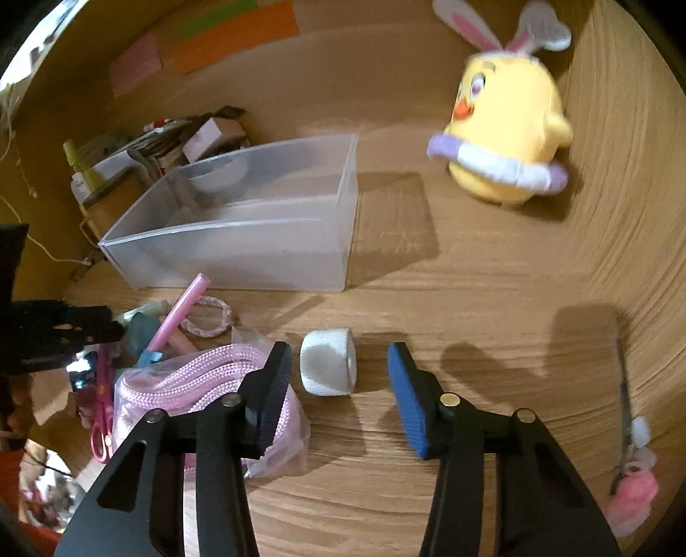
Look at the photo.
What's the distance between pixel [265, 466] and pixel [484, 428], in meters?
It comes to 0.096 m.
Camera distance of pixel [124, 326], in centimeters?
Close to 18.8 cm.
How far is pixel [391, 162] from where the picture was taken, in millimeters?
Approximately 352 mm.
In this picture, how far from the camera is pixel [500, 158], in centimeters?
I'd say 17.5 cm.
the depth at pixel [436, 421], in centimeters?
That's 6.8 cm.
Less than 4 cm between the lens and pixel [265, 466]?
No.
